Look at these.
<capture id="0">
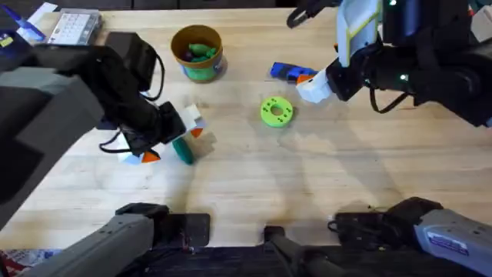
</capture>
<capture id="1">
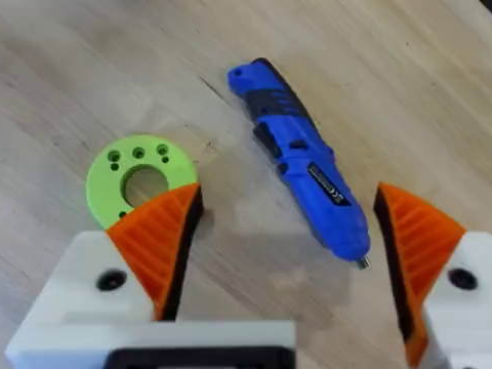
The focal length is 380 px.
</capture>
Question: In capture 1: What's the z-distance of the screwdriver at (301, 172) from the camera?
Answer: 31.4 centimetres

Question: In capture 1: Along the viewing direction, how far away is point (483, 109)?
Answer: 41.3 centimetres

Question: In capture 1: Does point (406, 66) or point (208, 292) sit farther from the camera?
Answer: Point (406, 66)

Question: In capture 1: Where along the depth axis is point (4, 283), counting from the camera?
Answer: 31.4 centimetres

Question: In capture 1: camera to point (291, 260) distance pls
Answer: 35.2 centimetres

